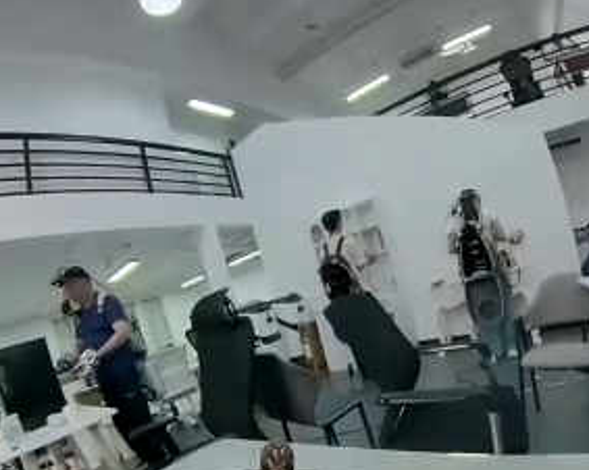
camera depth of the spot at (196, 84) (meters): 5.2
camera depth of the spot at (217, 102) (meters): 5.7
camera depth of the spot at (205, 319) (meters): 1.2
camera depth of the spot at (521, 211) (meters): 2.6
